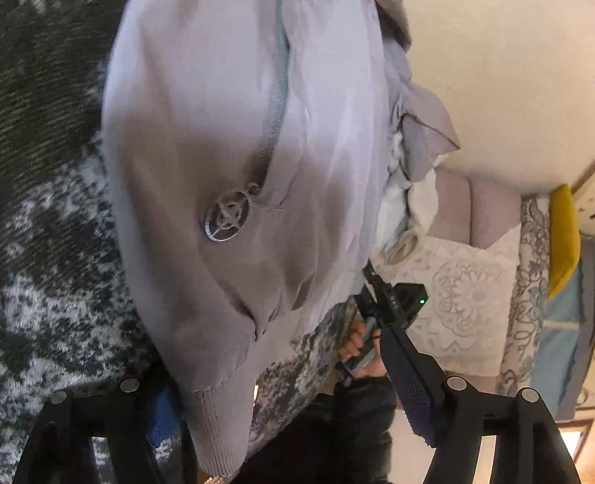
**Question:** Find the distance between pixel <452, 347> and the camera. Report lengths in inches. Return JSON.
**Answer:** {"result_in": 24.9}

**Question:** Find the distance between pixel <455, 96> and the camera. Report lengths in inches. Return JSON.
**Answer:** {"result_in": 18.4}

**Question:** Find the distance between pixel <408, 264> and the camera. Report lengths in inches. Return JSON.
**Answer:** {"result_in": 27.3}

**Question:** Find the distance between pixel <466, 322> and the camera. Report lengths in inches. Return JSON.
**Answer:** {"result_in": 24.6}

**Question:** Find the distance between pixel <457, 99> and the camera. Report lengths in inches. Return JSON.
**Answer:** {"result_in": 18.6}

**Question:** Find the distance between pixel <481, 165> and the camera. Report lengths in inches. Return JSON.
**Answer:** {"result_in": 24.8}

